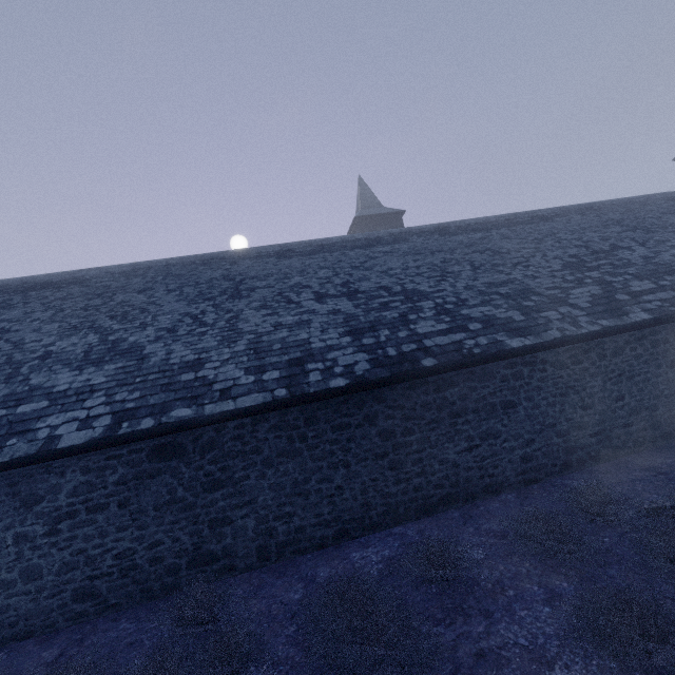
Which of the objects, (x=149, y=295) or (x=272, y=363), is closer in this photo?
(x=272, y=363)

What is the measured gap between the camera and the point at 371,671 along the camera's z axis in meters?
3.35

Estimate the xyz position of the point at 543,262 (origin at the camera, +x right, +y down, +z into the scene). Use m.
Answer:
(7.02, -2.57, 11.49)

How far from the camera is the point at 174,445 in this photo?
20.6 ft

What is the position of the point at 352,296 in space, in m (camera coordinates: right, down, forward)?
(0.45, -1.20, 9.98)

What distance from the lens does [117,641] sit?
193 inches

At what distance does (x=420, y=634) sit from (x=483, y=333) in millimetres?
6083

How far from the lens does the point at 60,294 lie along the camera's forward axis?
434 inches

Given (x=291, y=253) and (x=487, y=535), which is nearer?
(x=487, y=535)

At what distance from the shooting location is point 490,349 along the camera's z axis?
7.50 meters

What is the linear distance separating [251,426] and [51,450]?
3.33 meters

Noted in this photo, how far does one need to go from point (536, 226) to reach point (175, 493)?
16.6 m

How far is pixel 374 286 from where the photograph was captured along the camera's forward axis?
34.6 feet

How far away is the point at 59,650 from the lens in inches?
197

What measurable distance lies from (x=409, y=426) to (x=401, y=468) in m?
0.85

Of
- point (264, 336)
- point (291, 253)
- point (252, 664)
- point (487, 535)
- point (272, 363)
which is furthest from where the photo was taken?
point (291, 253)

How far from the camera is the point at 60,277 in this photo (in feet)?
40.3

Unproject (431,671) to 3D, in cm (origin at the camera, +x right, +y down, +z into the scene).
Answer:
(94, 331, 335)

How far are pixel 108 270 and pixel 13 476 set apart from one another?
29.3 feet

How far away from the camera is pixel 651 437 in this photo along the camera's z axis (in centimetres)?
784

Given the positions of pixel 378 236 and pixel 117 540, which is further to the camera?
pixel 378 236

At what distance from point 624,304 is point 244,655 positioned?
10.9 metres

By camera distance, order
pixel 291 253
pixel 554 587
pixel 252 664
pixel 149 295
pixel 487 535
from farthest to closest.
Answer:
pixel 291 253 → pixel 149 295 → pixel 487 535 → pixel 554 587 → pixel 252 664
